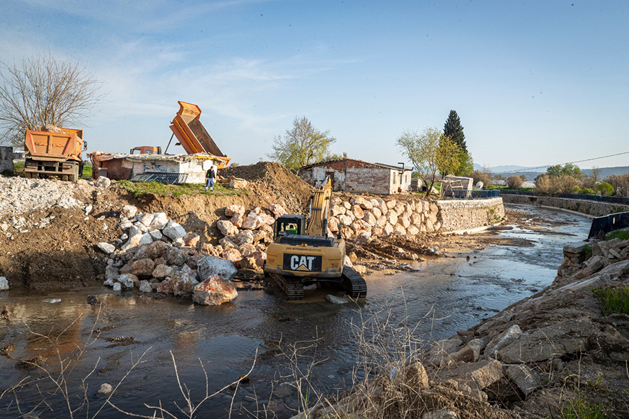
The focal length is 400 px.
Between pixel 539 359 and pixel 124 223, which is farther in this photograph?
pixel 124 223

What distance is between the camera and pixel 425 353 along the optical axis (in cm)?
696

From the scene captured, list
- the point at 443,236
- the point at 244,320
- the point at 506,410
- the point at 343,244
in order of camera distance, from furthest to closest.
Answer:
the point at 443,236, the point at 343,244, the point at 244,320, the point at 506,410

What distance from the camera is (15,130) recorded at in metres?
24.2

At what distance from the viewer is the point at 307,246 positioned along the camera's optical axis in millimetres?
10953

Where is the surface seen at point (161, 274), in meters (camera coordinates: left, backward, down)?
(4.57, -11.94, 1.93)

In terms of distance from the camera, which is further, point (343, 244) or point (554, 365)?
point (343, 244)

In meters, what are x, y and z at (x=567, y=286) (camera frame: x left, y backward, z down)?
(-5.52, -8.76, 1.69)

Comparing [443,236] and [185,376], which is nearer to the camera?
[185,376]

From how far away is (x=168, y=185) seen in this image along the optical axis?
18.3m

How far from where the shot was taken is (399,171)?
3058 centimetres

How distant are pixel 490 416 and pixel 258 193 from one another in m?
16.8

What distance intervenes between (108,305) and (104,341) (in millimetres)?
2472

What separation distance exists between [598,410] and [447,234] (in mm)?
24123

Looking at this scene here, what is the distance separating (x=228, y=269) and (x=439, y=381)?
30.2 ft

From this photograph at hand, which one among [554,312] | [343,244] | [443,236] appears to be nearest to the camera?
[554,312]

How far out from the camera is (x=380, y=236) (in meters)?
21.7

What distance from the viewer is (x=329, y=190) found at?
14.7 metres

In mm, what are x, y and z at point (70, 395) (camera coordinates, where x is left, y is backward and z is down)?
(3624, -5961, 2771)

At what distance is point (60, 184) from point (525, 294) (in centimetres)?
1704

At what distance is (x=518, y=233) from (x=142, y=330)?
27.5m

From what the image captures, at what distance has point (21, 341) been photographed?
7.75 metres

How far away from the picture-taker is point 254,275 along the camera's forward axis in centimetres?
1339
